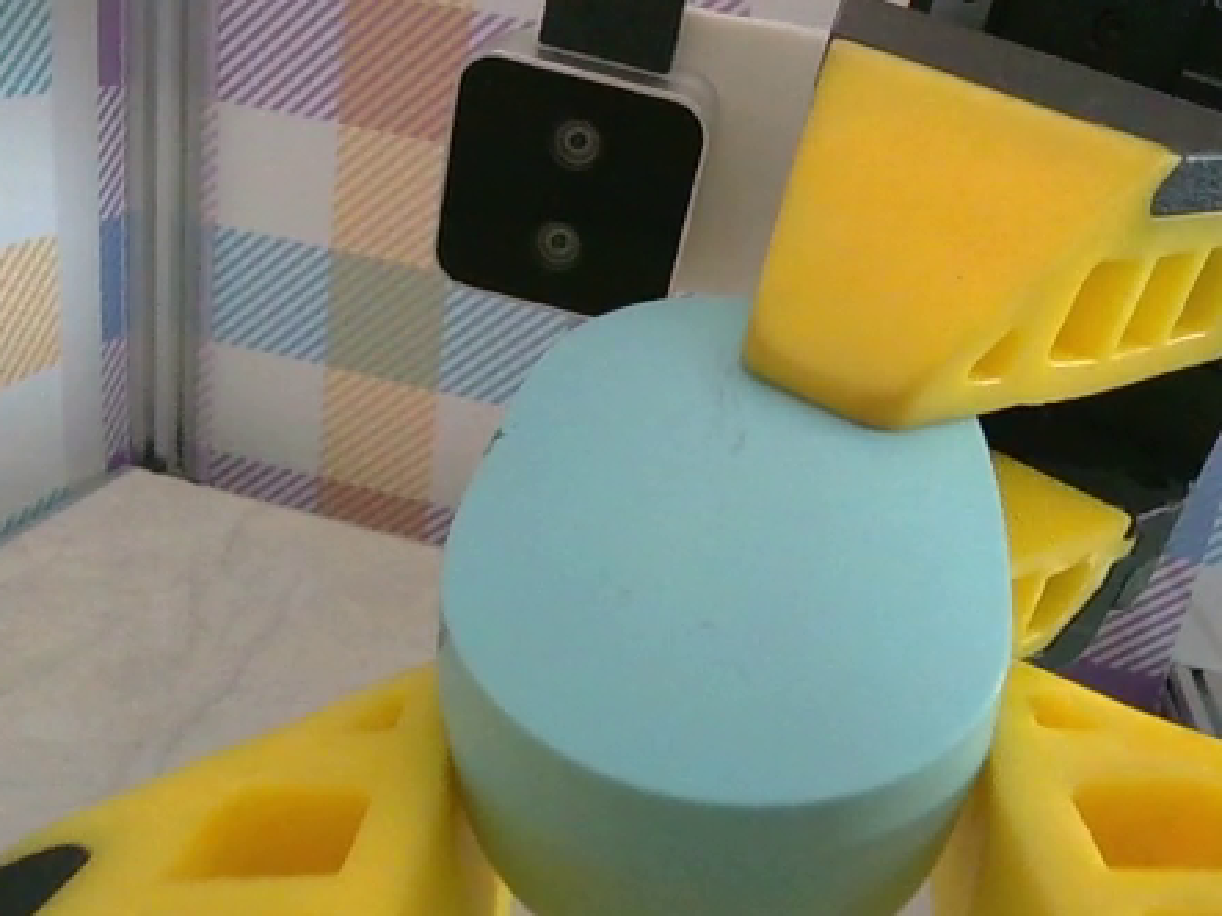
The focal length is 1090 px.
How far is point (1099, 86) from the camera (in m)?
0.11
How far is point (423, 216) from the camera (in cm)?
73.5
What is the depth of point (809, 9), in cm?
65.1
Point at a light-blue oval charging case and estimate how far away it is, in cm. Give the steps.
Position in the image: (721, 660)
Edges: (456, 518), (968, 783)
Size in pixels = √((968 - 456)² + (783 - 518)²) = 577 px
True size ≈ 3.8 cm
Distance from the camera = focal length · true size / size in pixels = 1090 · 3.8 / 577 = 7.2 cm
